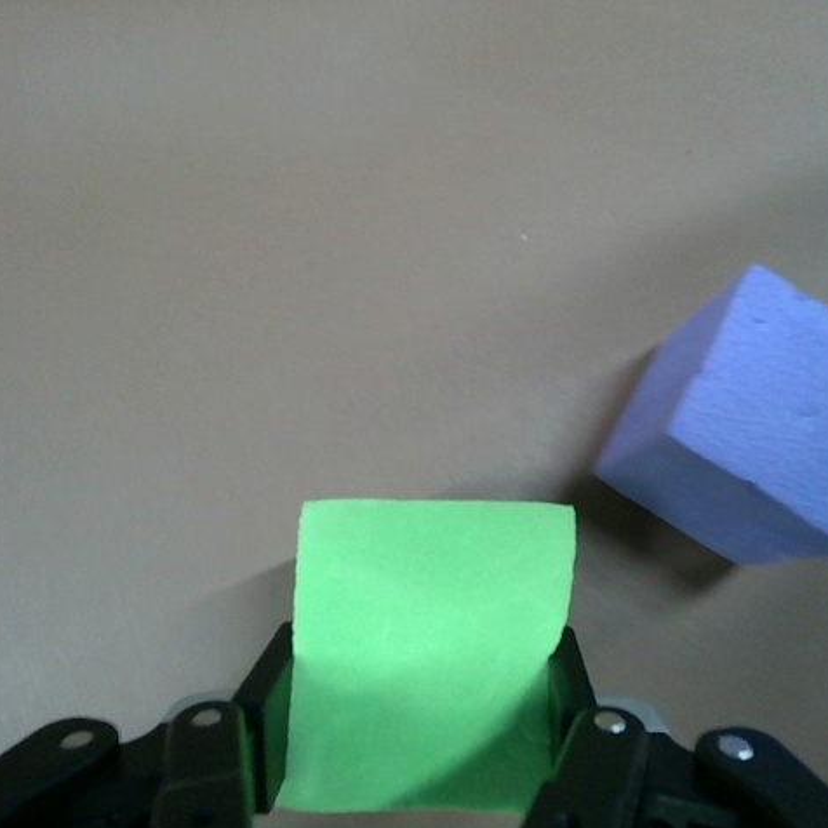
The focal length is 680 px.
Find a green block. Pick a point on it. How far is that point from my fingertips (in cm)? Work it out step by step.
Where the fingertips would meet: pixel (425, 679), depth ≈ 16.4 cm
Green block: pixel (430, 607), depth ≈ 14.0 cm
Forward = object depth − fingertip depth = 14.0 − 16.4 = -2.4 cm
Right of the fingertips ≈ 0.3 cm
Down from the fingertips ≈ -2.4 cm
Total distance = √(forward² + right² + down²) = √((-2.4)² + 0.3² + (-2.4)²) = 3.4 cm
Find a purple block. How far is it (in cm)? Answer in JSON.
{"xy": [762, 430], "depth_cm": 17.2}
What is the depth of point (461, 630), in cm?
13.9
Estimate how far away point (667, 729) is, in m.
0.202
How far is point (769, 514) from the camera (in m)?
0.177
